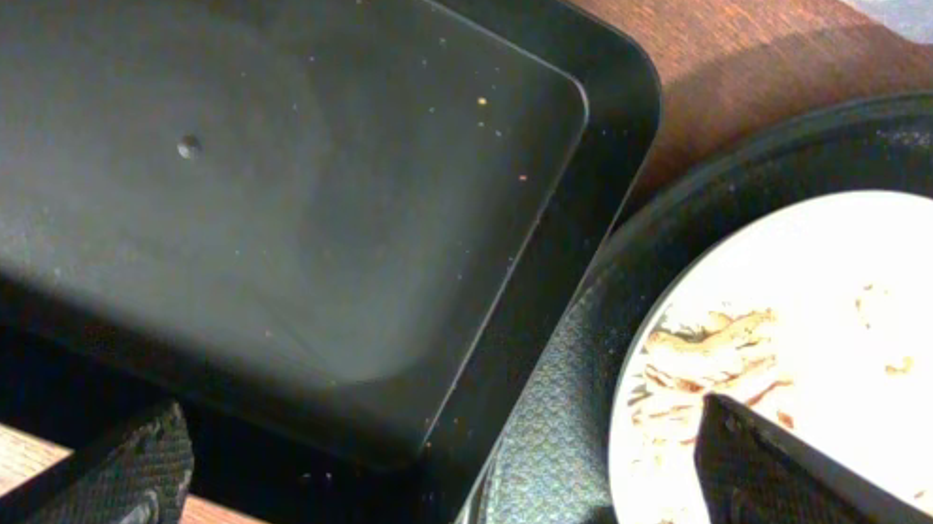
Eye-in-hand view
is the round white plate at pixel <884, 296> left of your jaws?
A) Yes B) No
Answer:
B
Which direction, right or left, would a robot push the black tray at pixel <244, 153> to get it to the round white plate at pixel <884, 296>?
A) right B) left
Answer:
A
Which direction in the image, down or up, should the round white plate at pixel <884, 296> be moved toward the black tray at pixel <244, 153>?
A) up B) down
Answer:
A
